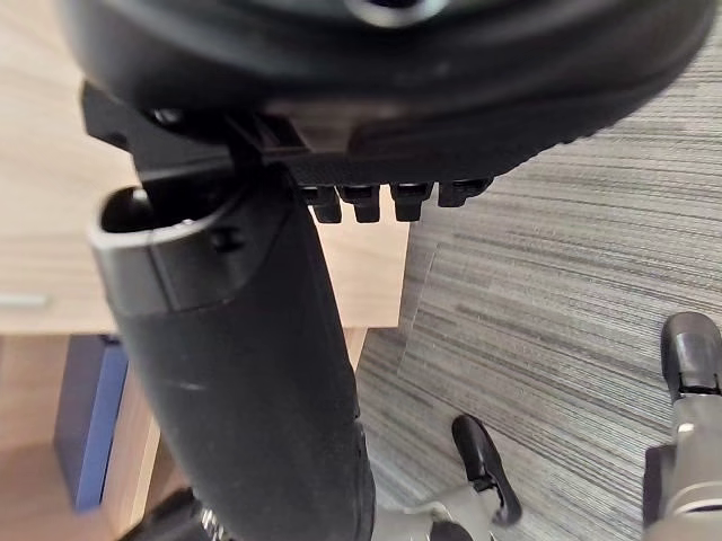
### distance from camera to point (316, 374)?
6.3 centimeters.

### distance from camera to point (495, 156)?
6.3 centimeters.

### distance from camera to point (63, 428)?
64.3 centimeters.

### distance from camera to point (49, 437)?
69.6 centimeters.

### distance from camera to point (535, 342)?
61.4 centimeters.

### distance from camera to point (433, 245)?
75.5 centimeters.

